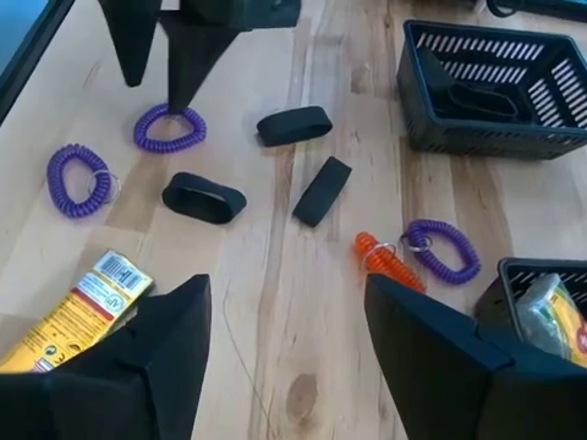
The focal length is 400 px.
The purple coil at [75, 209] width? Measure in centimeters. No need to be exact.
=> 4
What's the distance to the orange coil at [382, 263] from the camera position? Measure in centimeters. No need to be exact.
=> 27
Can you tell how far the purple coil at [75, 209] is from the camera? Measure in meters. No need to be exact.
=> 0.27
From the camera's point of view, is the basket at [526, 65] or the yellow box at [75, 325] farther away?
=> basket
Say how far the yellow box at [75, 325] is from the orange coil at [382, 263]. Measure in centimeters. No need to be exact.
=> 20
